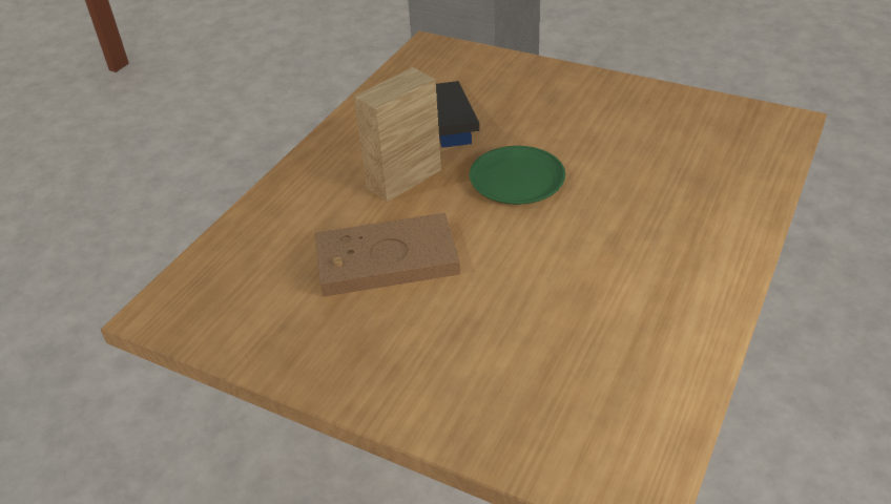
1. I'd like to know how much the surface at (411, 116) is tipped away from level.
90 degrees.
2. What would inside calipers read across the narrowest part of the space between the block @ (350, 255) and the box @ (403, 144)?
7.0cm.
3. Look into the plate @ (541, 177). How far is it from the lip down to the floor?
1.0cm.
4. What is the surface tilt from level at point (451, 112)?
13 degrees.
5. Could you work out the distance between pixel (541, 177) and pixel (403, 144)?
20.8cm.
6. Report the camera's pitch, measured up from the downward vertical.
48 degrees.
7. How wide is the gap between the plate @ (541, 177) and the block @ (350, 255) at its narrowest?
7.1cm.
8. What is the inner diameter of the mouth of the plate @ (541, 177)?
13.2cm.
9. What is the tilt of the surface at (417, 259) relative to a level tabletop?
0 degrees.
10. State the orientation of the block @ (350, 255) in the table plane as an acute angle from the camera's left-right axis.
11 degrees.
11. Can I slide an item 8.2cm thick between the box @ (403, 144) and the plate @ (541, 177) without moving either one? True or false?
False.
